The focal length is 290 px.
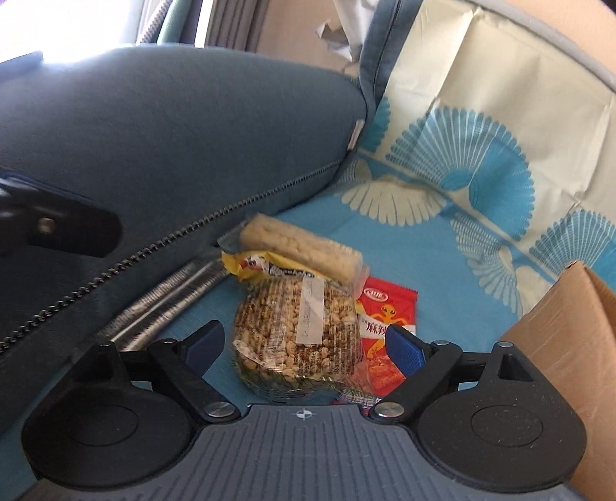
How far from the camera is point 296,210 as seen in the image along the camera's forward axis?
34.1 centimetres

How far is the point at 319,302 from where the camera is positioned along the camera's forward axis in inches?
7.12

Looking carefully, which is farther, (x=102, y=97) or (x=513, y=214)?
(x=513, y=214)

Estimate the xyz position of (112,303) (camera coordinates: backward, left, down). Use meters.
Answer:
(-0.165, 0.132, 0.031)

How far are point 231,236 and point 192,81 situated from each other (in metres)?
0.140

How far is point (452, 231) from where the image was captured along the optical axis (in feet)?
1.280

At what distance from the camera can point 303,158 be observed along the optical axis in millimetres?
318

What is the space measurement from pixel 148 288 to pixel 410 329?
0.696 feet

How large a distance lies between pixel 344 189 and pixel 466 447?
1.247 feet

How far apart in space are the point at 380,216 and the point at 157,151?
0.980ft

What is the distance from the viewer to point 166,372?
69mm

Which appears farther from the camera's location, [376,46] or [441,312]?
[376,46]

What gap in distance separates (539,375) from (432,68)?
480 mm

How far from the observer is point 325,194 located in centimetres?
38.2

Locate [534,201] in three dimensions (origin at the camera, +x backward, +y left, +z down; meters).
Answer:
(-0.350, -0.373, -0.092)

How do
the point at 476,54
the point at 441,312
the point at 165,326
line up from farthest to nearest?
the point at 476,54 → the point at 441,312 → the point at 165,326

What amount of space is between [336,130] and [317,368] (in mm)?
312

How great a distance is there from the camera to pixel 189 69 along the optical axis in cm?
16.2

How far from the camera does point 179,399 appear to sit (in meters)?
0.063

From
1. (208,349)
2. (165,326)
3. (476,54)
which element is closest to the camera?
(208,349)

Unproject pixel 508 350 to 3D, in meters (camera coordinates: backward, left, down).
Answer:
(-0.076, -0.070, 0.031)

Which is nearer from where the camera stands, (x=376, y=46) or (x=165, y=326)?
(x=165, y=326)

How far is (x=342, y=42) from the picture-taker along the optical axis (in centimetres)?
46.3
